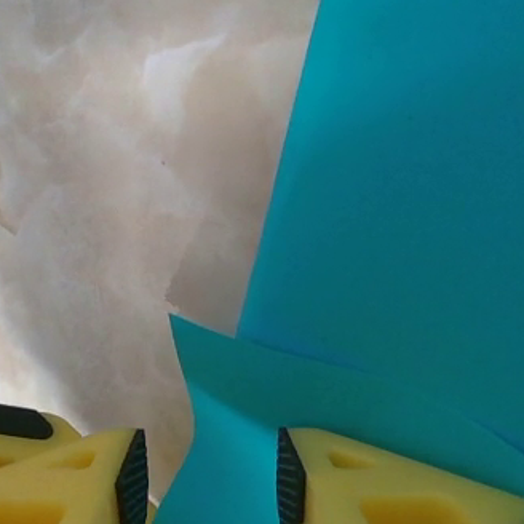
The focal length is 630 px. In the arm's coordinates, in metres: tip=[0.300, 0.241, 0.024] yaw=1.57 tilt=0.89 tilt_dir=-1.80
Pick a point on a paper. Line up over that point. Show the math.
Paper: at (497, 119)
Going straight down, the gripper lands at: (251, 438)
Offset right in the picture ≈ 0.030 m
Offset up in the picture ≈ 0.052 m
Picture right, in the arm's axes = (cos(yaw), sin(yaw)) = (cos(1.57), sin(1.57)) = (0.001, 1.000)
Picture up, in the arm's axes = (-sin(yaw), cos(yaw)) = (-1.000, 0.001)
Move = offset right × picture right + offset up × picture up = 0.030 × (0.001, 1.000) + 0.052 × (-1.000, 0.001) = (-0.052, 0.030) m
Target = tip + move = (0.300, 0.241) + (-0.052, 0.030) = (0.248, 0.271) m
Distance to move = √((-0.052)² + 0.030²) = 0.060 m
Lined up to begin with (within 0.02 m)? 0.060 ≥ 0.02, so no
